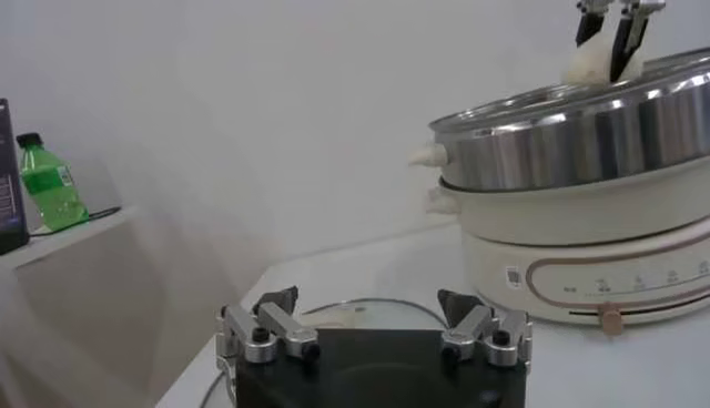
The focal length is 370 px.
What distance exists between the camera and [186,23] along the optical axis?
2.364ft

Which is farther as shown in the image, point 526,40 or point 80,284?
point 80,284

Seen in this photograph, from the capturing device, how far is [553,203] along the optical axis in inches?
12.69

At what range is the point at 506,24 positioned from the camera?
625 millimetres

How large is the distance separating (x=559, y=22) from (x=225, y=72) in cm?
62.0

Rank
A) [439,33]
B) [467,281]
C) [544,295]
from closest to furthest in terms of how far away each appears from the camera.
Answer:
[544,295] → [467,281] → [439,33]

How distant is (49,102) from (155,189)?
305 millimetres

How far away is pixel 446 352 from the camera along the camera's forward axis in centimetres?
14.9

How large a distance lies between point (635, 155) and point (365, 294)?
389mm

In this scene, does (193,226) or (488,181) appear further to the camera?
(193,226)

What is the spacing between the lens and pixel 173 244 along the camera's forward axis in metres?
0.862

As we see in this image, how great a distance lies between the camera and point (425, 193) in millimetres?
734

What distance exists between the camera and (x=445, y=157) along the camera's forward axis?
1.351 feet

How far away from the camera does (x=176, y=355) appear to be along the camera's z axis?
95.3 centimetres

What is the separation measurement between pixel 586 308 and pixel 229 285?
0.749 meters

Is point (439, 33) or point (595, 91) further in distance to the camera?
point (439, 33)

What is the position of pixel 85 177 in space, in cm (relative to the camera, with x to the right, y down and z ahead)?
(-63.9, -6.5, 85.2)

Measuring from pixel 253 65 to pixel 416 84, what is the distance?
0.323 metres

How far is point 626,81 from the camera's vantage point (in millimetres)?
283

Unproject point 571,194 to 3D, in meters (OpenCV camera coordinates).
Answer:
(0.184, -0.010, 0.311)

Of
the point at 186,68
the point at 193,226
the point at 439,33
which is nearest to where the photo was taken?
the point at 439,33

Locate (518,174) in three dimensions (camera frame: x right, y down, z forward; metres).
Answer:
(0.148, -0.028, 0.333)

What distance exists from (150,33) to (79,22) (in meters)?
0.163
